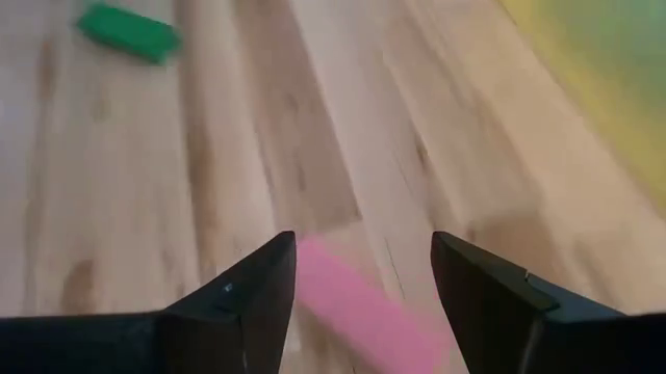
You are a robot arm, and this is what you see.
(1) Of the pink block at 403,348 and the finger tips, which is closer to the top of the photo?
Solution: The finger tips are nearer the top of the photo than the pink block at 403,348.
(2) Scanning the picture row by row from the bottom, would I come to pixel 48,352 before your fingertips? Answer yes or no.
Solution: Yes.
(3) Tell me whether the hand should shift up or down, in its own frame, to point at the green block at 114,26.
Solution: Shift up.
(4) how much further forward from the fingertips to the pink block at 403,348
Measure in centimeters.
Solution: I'd say 1.3 centimeters.
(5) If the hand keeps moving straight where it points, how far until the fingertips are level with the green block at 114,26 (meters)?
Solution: That'd be 0.143 meters.
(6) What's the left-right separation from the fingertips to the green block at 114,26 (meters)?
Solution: 0.156 meters to the left or so.
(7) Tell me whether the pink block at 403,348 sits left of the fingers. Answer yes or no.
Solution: no
